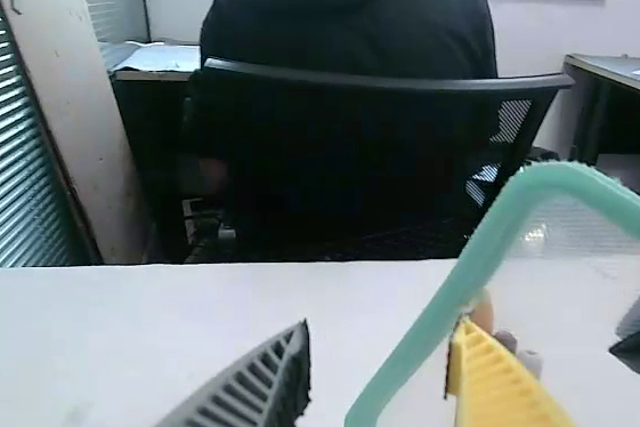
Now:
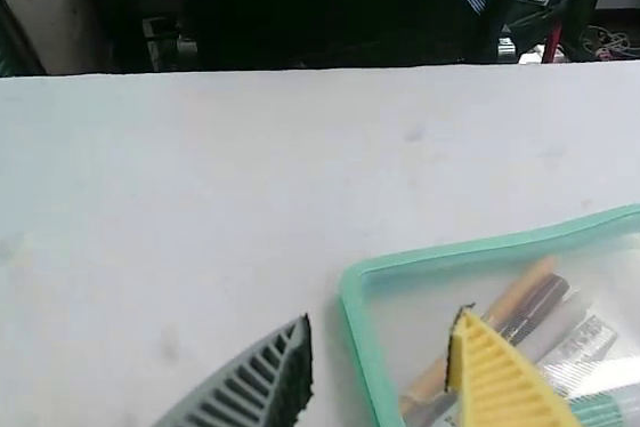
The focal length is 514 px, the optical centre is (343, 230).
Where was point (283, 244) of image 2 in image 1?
[309, 414]
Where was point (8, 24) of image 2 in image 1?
[74, 209]
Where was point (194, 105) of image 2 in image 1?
[238, 290]
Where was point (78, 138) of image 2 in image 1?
[142, 318]
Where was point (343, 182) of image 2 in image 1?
[361, 358]
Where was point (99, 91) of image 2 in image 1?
[162, 278]
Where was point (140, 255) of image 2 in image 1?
hidden
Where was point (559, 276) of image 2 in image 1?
out of view
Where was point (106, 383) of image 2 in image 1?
out of view
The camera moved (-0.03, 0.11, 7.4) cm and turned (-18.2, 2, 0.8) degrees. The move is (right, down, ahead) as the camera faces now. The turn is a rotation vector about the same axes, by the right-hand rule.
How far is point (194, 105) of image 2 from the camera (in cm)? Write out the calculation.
In image 1: (238, 290)
Lens distortion: small
With the camera's turn undone = (238, 290) rotated by (18.2, -2, -0.8) degrees = (217, 126)
Parallax in x = 217 - 194 = 23 px
Pixels from centre = 217 - 343 = -126 px
Depth = (focal length · move right - pixels from centre · move ahead) / parallax = (514 · (-0.03) - (-126) · 7.4) / 23 = (-15.42 - (-932.4)) / 23 = 916.98 / 23 = 39.9 cm
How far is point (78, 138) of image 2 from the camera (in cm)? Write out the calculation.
In image 1: (142, 318)
Lens distortion: small
With the camera's turn undone = (142, 318) rotated by (18.2, -2, -0.8) degrees = (122, 156)
Parallax in x = 122 - 78 = 44 px
Pixels from centre = 122 - 343 = -221 px
Depth = (focal length · move right - pixels from centre · move ahead) / parallax = (514 · (-0.03) - (-221) · 7.4) / 44 = (-15.42 - (-1635.4)) / 44 = 1619.98 / 44 = 36.8 cm
